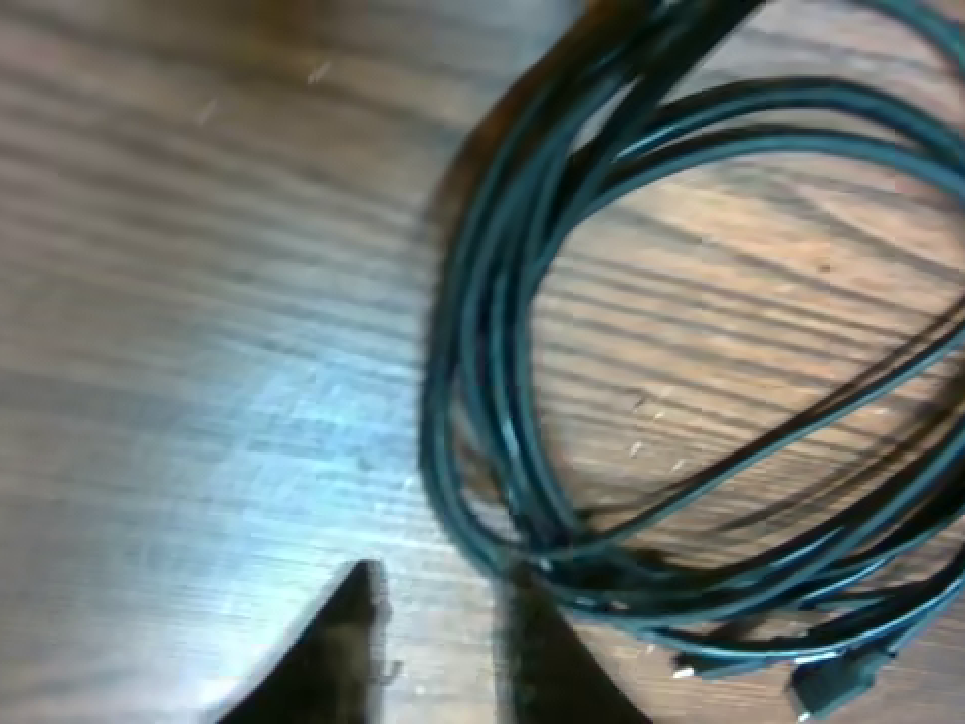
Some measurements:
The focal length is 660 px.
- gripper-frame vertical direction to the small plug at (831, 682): Down.
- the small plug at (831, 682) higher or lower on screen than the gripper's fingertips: Lower.
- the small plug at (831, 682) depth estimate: 201 millimetres.
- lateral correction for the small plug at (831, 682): Right.
